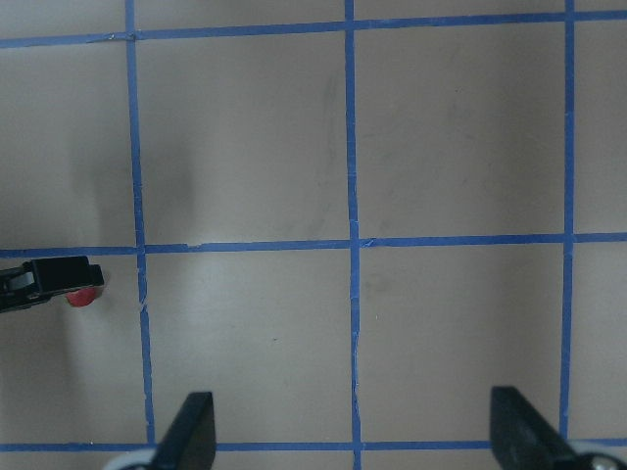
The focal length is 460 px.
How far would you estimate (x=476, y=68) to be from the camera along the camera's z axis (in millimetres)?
485

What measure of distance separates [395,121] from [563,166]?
189 mm

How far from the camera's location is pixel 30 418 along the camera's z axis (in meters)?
0.538

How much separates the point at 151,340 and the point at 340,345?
218 mm

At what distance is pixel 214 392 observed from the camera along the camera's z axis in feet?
1.730

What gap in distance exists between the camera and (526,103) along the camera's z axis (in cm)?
48.7

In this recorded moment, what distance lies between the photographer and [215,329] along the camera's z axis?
1.709 feet

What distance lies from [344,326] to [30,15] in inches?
19.31

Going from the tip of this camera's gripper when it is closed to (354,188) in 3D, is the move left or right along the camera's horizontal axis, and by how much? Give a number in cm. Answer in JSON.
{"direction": "right", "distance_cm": 3.1}

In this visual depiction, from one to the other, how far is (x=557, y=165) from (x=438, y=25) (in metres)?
0.198

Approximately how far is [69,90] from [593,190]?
23.07 inches

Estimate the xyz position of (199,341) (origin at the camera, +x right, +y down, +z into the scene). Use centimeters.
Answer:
(-13.3, 12.0, 52.3)

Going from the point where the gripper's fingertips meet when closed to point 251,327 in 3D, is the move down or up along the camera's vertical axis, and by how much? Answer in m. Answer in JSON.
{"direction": "down", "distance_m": 0.046}

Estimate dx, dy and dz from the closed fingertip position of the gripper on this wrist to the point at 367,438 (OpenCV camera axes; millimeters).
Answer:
(49, 175, 365)

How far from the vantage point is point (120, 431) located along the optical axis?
536mm

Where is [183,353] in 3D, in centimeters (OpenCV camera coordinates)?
(-15.1, 13.5, 52.5)

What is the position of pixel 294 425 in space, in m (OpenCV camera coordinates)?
(-0.024, 0.219, 0.527)

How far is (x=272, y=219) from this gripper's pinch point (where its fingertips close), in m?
0.361

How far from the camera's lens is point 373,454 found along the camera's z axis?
0.527 m

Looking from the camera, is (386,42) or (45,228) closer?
(386,42)

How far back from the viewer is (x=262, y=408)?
527 mm

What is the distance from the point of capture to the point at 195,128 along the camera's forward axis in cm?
50.2

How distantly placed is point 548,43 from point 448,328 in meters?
0.325
